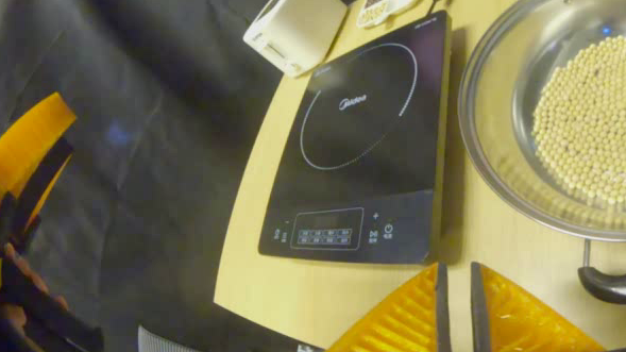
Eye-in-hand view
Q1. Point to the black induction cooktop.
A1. (365, 145)

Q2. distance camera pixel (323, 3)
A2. 68.0 cm

